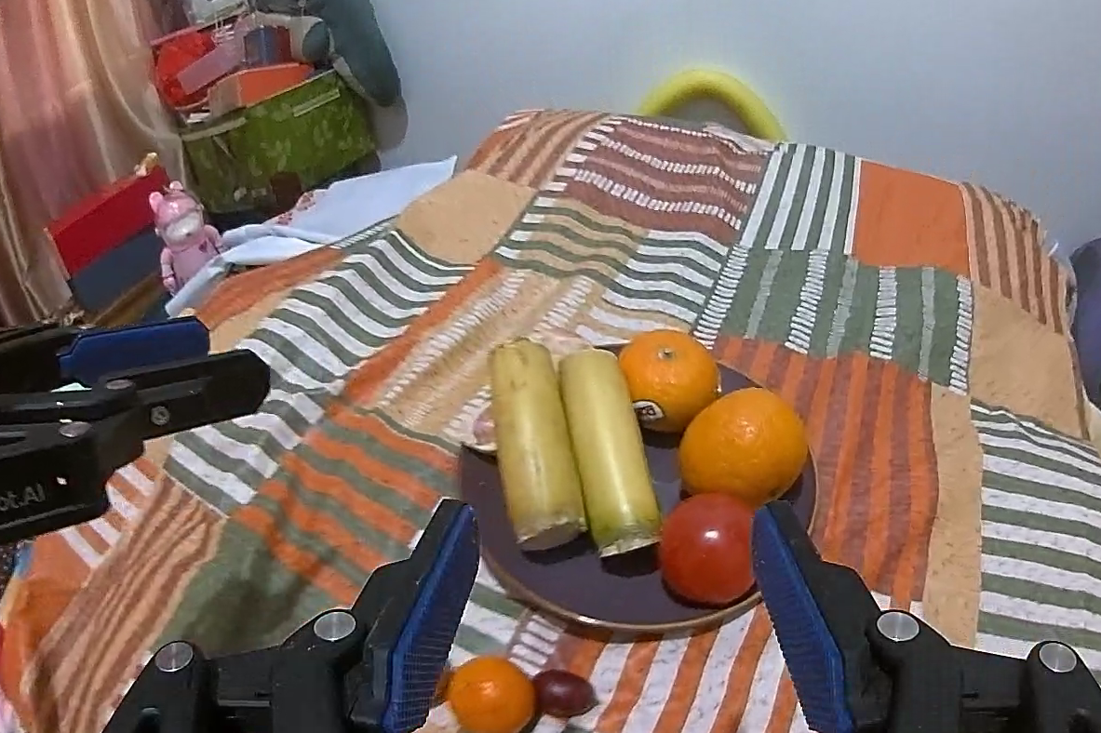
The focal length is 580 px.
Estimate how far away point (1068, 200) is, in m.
1.030
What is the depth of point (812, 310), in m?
0.424
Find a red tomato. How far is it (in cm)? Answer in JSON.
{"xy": [708, 532], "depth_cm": 23.5}
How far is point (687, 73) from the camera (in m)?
1.208
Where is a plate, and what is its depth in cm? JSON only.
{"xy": [620, 592], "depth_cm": 25.7}
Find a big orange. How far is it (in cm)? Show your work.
Pixel: (745, 448)
Edge pixels: (685, 432), (805, 457)
Apparent size = √((805 - 685)² + (457 - 432)²) = 123 px
True size ≈ 6.0 cm
Depth = focal length · true size / apparent size = 580 · 6.0 / 123 = 28.3 cm
